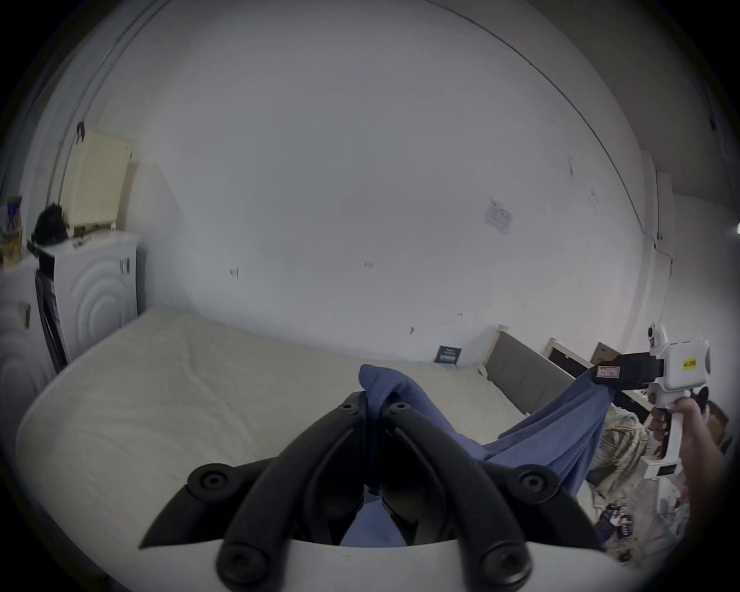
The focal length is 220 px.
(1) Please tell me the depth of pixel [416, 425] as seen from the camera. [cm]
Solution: Maybe 7.5 cm.
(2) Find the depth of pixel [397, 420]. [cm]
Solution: Roughly 7.9 cm.
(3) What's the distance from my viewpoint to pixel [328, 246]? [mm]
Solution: Depth: 1007 mm.
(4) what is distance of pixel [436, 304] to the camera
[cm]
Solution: The depth is 119.2 cm.
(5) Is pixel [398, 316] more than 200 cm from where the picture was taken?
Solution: no
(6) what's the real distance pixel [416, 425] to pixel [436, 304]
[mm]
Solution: The distance is about 1170 mm.
